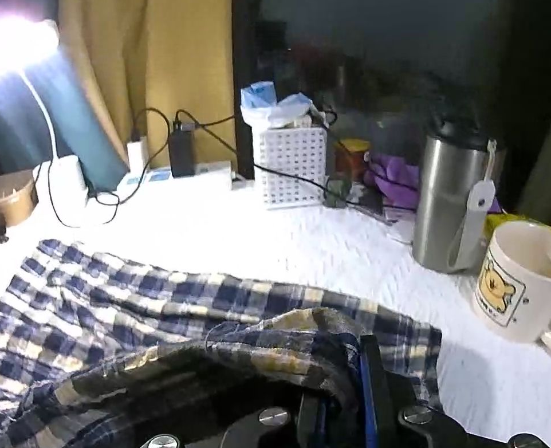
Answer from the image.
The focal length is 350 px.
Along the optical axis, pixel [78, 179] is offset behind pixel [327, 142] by 3 inches.
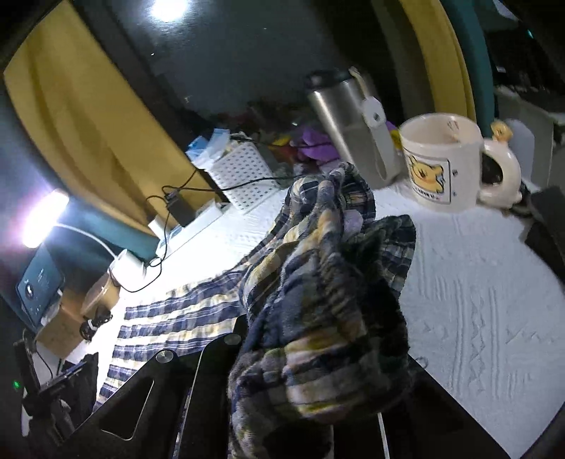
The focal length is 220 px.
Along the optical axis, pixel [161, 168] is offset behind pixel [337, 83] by 9 inches.
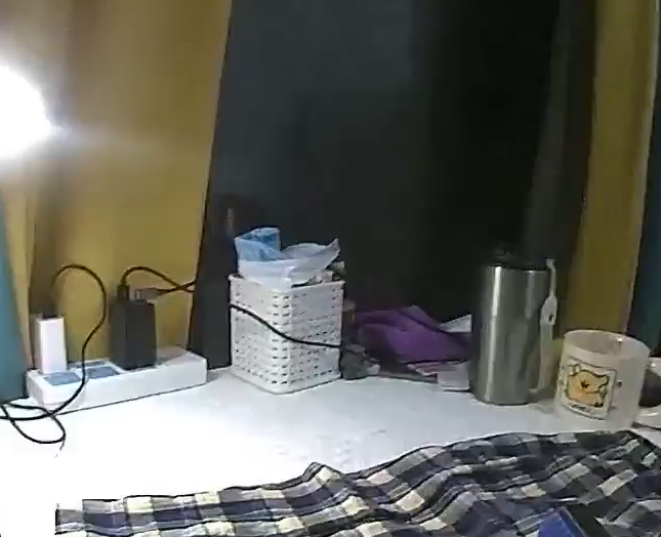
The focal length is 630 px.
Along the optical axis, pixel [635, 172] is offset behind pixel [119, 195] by 10 inches.
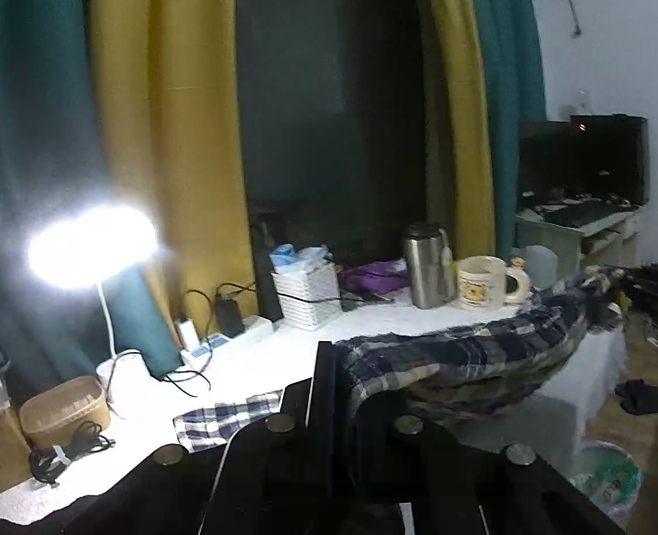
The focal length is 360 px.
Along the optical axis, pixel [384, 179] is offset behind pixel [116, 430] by 18 inches.
